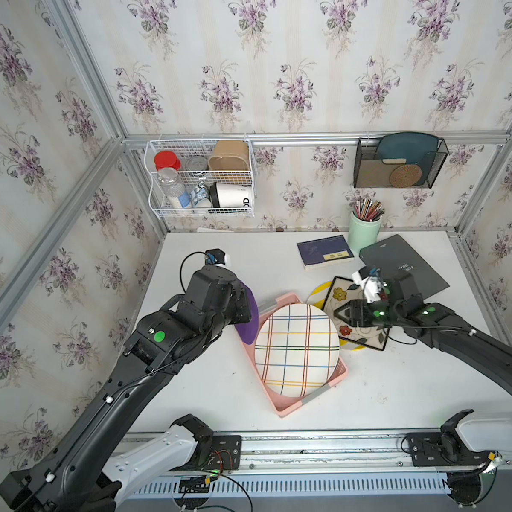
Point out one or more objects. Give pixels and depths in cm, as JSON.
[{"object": "round cork coaster", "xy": [403, 176], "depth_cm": 99.6}]
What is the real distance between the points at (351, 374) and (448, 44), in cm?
91.3
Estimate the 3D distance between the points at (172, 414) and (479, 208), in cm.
118.2
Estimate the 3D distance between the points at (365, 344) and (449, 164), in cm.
68.0
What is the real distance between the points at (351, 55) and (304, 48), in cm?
12.5
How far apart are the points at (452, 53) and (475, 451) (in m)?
0.945
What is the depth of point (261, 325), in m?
0.929
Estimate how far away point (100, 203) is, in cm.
89.7
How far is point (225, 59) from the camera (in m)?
0.831
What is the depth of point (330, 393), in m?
0.832
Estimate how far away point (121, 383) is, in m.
0.405
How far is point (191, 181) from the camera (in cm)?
96.1
